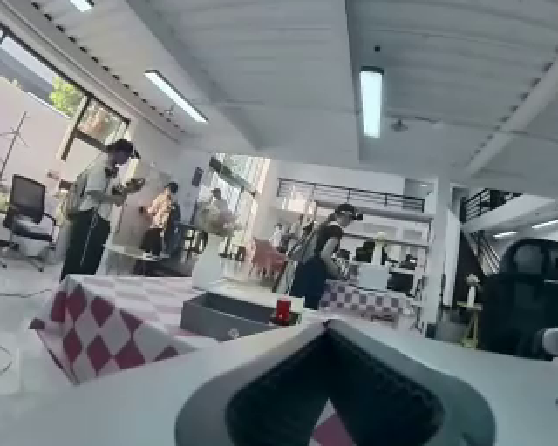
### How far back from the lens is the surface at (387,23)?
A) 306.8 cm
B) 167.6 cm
B)

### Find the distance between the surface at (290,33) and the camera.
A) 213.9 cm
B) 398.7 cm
A)

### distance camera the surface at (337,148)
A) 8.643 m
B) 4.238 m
B)

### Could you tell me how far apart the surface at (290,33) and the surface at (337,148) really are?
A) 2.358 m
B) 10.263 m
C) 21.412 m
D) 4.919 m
A)

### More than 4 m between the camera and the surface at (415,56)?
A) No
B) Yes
A)

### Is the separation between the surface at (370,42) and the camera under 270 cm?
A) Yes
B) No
A)

